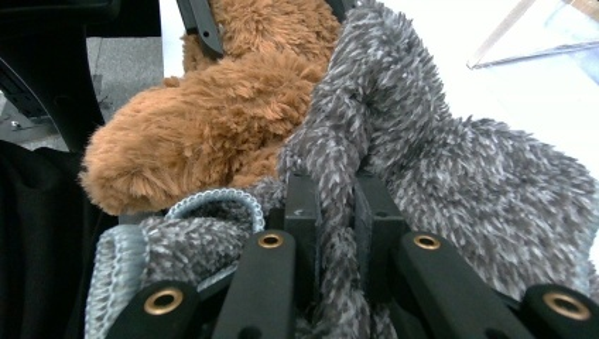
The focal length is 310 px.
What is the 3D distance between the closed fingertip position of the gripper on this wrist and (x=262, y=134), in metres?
0.056

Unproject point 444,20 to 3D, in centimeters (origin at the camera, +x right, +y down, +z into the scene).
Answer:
(17.7, -18.2, 37.1)

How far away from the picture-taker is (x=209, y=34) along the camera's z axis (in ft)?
0.547

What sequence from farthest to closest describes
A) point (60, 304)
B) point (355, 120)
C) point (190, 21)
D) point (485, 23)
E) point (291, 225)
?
1. point (485, 23)
2. point (60, 304)
3. point (190, 21)
4. point (355, 120)
5. point (291, 225)

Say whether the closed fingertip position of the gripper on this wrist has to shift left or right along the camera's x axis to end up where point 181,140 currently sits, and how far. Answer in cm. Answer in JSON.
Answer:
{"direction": "left", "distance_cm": 6.3}

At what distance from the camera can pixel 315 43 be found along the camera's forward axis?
0.188 meters

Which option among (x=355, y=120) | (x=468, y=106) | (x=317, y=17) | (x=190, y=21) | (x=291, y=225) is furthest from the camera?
(x=468, y=106)

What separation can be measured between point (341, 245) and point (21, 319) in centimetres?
27.2

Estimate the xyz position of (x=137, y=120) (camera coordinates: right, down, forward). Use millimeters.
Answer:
(-73, -22, 138)

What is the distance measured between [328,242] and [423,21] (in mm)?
376

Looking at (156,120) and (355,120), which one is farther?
(156,120)

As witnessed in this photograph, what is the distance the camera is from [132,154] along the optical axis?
0.439 ft

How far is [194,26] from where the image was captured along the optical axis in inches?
6.37

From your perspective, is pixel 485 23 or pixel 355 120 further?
pixel 485 23

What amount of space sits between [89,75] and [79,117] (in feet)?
0.218

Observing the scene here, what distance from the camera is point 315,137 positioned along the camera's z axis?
95 mm

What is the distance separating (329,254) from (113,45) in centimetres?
176.8

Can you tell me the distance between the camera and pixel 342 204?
8.7 cm

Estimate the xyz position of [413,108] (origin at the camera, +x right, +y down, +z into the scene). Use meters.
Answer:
(0.036, -0.020, 0.098)

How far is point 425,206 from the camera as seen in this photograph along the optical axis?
0.093 m

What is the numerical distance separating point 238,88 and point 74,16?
1.022 ft

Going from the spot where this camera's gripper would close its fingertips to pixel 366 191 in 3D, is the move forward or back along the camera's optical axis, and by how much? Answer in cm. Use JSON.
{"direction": "back", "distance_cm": 2.9}

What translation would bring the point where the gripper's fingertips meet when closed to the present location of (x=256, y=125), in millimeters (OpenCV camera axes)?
(-30, -29, 40)

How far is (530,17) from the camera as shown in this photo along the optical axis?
375mm

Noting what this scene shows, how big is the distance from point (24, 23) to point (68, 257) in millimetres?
257

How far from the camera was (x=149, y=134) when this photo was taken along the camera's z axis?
136 millimetres

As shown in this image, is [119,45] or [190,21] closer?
[190,21]
